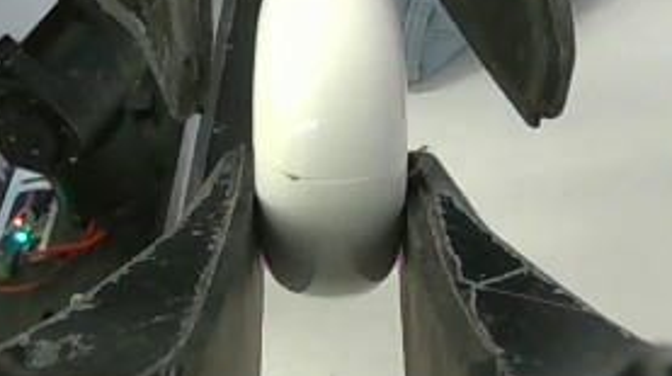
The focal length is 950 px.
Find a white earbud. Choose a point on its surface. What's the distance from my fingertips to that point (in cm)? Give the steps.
Where the fingertips would meet: at (337, 171), depth: about 14.9 cm
White earbud: at (331, 127), depth: about 11.9 cm
Forward = object depth - fingertip depth = 11.9 - 14.9 = -3.0 cm
Right of the fingertips: about 0.0 cm
Down from the fingertips: about -0.9 cm
Straight-line distance = sqrt(forward^2 + right^2 + down^2) = sqrt((-3.0)^2 + 0.0^2 + (-0.9)^2) = 3.1 cm
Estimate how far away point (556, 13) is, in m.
0.144
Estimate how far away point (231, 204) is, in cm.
11.9
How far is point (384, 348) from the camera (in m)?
0.485
